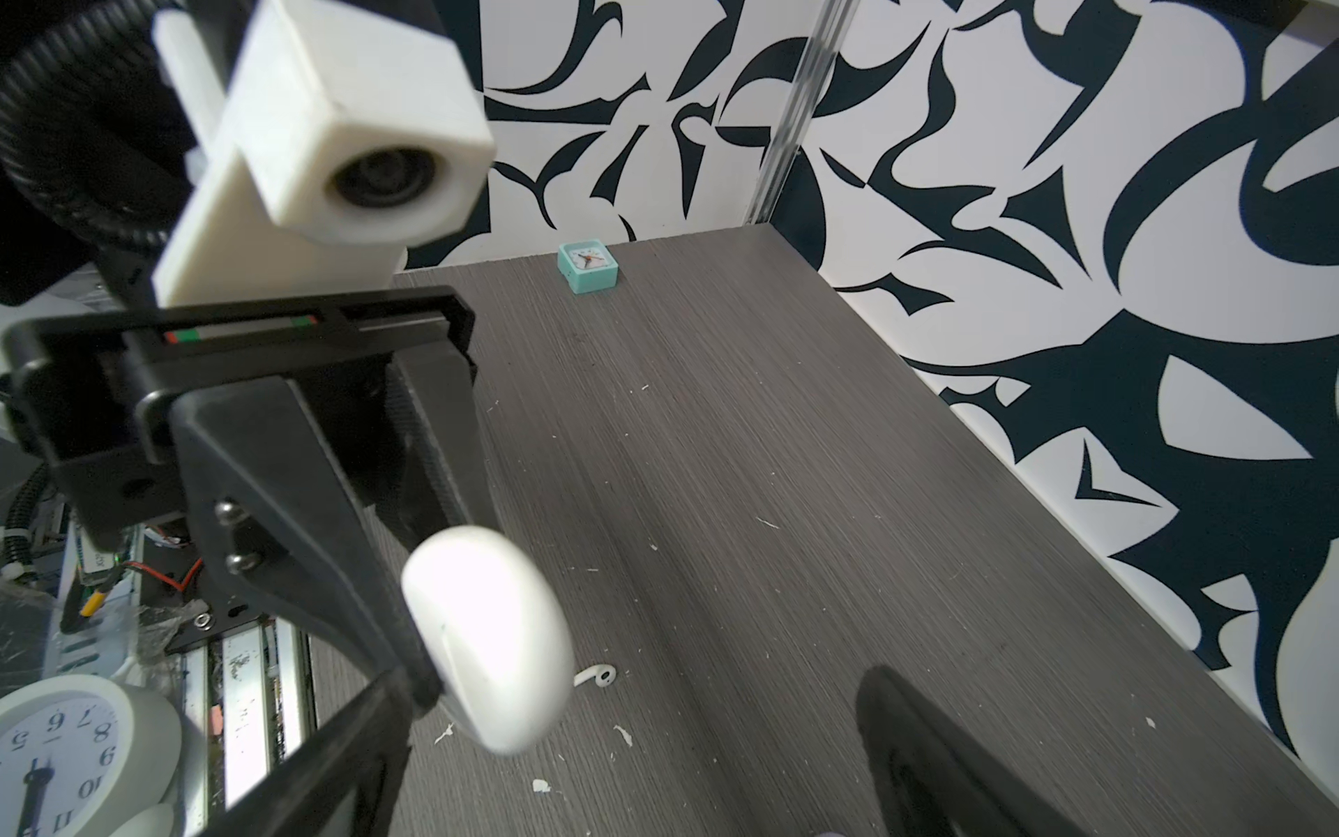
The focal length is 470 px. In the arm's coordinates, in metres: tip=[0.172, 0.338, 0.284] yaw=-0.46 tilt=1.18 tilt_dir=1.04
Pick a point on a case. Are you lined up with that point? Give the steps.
Case: pixel (489, 637)
Where the gripper would land if it went straight down: (566, 804)
Gap right in the image ~ -0.029 m
Gap up in the image ~ 0.008 m
Image right, in the arm's axes = (cos(yaw), sin(yaw)) = (cos(-0.46), sin(-0.46)) = (0.896, -0.444)
Image up, in the arm's axes = (-sin(yaw), cos(yaw)) = (0.444, 0.896)
Move = gap right * image right + gap up * image up = -0.029 * (0.896, -0.444) + 0.008 * (0.444, 0.896) = (-0.022, 0.020) m
Goal = tip + move = (0.172, 0.338) + (-0.022, 0.020) = (0.150, 0.358) m
Distance to move = sqrt((-0.022)**2 + 0.020**2) = 0.030 m
Lined up (within 0.02 m)? 0.030 >= 0.02, so no
